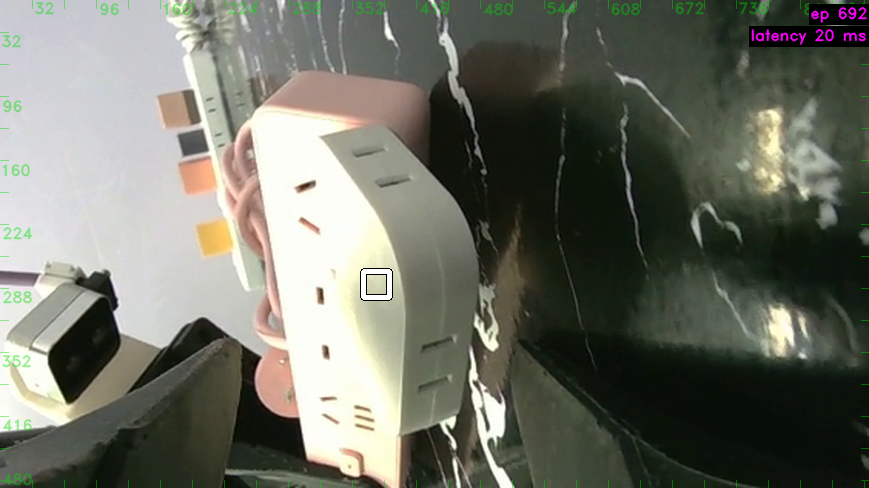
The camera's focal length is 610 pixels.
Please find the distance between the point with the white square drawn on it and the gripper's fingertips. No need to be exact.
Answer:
0.02 metres
